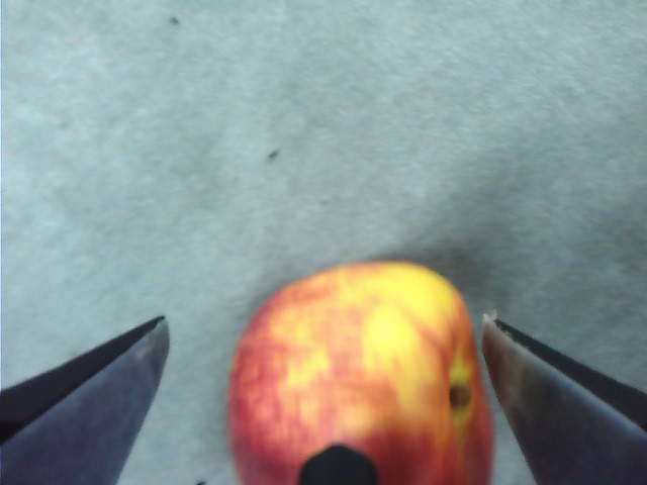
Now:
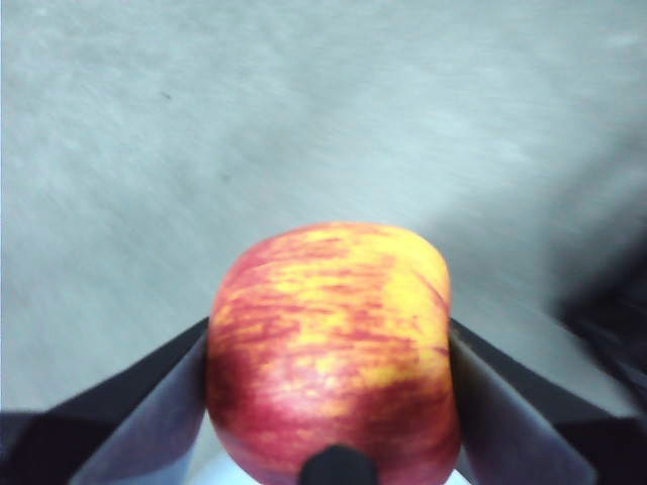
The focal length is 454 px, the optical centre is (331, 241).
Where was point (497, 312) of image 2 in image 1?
out of view
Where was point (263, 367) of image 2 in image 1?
moved
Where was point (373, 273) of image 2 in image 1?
moved
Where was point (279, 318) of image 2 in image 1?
moved
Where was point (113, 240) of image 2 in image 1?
[96, 274]
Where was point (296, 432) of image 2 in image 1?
moved
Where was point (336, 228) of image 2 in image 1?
moved
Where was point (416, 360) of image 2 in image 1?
moved
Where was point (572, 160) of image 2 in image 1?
out of view
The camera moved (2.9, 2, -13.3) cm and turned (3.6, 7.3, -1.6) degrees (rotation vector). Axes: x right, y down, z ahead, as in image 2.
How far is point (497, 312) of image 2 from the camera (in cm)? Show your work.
In image 1: out of view, so can't triangulate
Estimated depth ≈ 29.9 cm
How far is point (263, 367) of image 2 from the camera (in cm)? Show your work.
In image 1: it moved, so can't triangulate
Estimated depth ≈ 9.3 cm
